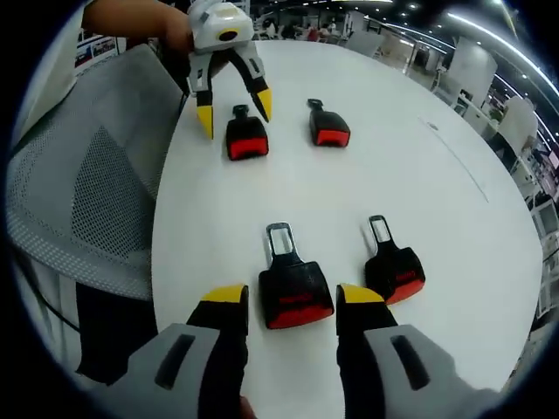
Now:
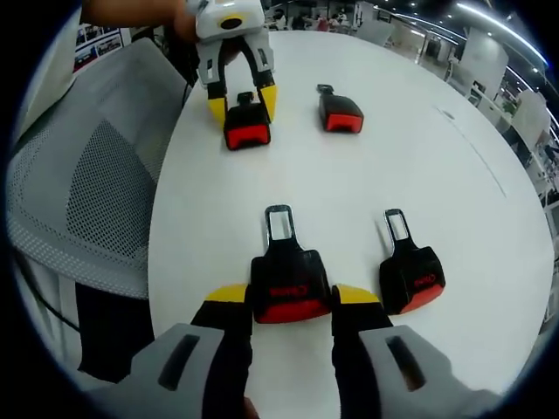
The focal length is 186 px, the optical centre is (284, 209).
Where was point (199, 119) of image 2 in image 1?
[194, 127]
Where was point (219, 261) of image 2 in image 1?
[222, 263]
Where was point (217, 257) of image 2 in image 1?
[220, 259]
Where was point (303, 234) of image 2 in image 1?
[299, 241]
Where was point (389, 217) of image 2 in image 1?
[373, 223]
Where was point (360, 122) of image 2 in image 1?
[347, 137]
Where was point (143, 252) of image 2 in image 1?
[146, 256]
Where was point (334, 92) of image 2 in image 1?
[324, 108]
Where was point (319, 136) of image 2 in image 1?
[309, 149]
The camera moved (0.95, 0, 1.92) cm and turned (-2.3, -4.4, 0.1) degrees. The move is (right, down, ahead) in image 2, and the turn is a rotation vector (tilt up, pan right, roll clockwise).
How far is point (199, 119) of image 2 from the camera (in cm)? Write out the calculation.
Same point in image 1: (194, 127)
Lens distortion: too large to triangulate
Estimated depth ≈ 25.0 cm
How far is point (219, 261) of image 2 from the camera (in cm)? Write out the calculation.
Same point in image 1: (222, 263)
Lens distortion: small
Corrected for the turn = (222, 263) rotated by (2.3, 4.4, -0.1) degrees = (238, 254)
Disparity in x = 238 - 219 = 19 px
Pixels from centre = 238 - 284 = -46 px
Depth = (focal length * move right - pixels from centre * move ahead) / disparity = (186 * 0.95 - (-46) * 1.92) / 19 = (176.7 - (-88.32)) / 19 = 265.02 / 19 = 13.9 cm
